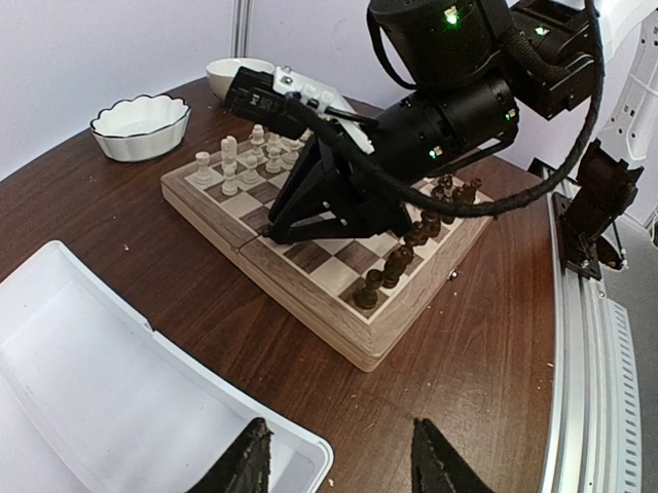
Prompt: The spot at pixel (329, 358) and the spot at pixel (87, 119): which is further from the camera?
Response: The spot at pixel (87, 119)

Prompt: What distance is the spot at pixel (43, 229) from the camera at?
Response: Approx. 0.280 m

Prompt: Give me the depth of the spot at pixel (278, 302).
Response: Approx. 0.280 m

Prompt: Tell me which of the spot at pixel (433, 187) and the spot at pixel (590, 44) sits nearer to the lens.
Response: The spot at pixel (590, 44)

Prompt: Roughly how far is the spot at pixel (329, 358) from the spot at pixel (87, 119) in the actual scene?
Response: Approx. 0.555 m

Prompt: Tell me the distance between the camera and the spot at pixel (570, 41).
Response: Approx. 0.156 m

Prompt: Measure how far the spot at pixel (278, 302) and the spot at pixel (590, 44) are from each other.
Response: Approx. 0.306 m

